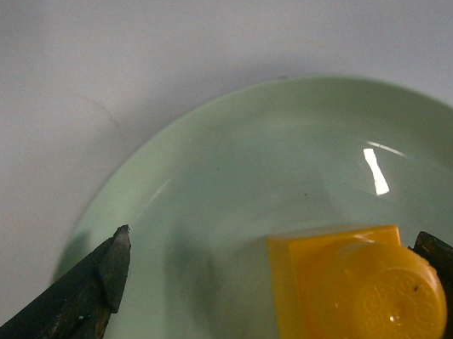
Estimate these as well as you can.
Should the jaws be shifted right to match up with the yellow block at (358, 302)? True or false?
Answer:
True.
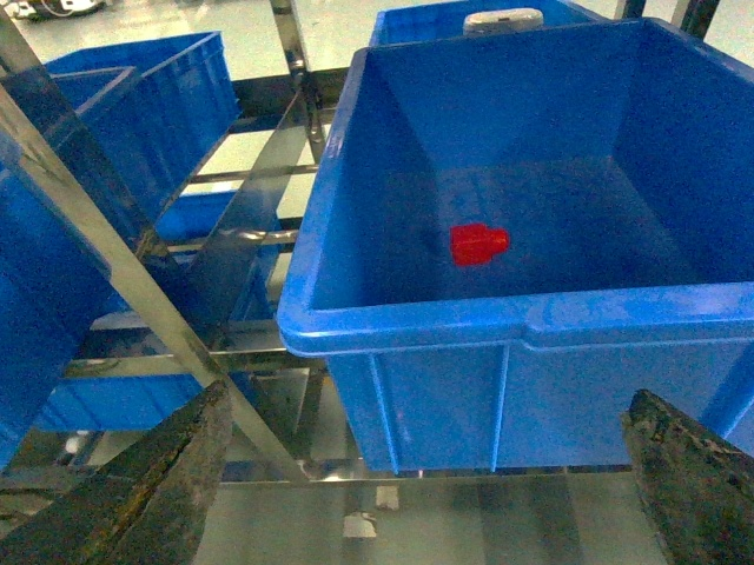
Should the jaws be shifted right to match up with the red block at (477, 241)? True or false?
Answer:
True.
